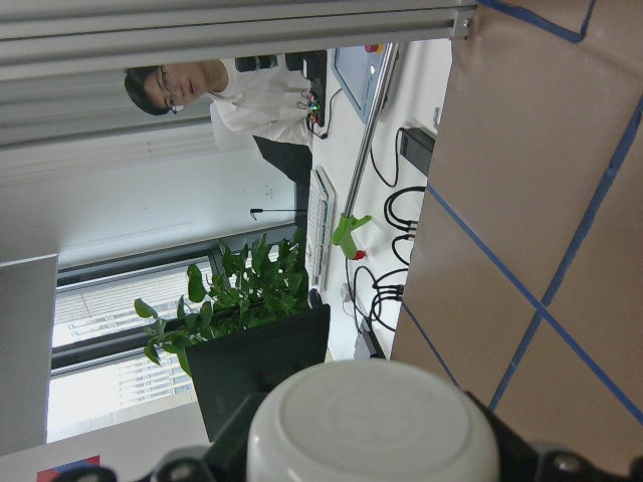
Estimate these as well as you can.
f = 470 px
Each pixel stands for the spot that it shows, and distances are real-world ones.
| point x=196, y=373 → point x=218, y=51 length | 751 mm. |
| point x=572, y=220 depth value | 425 mm. |
| point x=485, y=382 depth from viewpoint | 614 mm. |
| point x=591, y=99 distance from viewpoint | 380 mm. |
| point-to-point distance point x=343, y=278–point x=572, y=220 | 931 mm. |
| point x=562, y=144 distance to camera | 418 mm. |
| distance from camera to point x=343, y=278 | 1331 mm. |
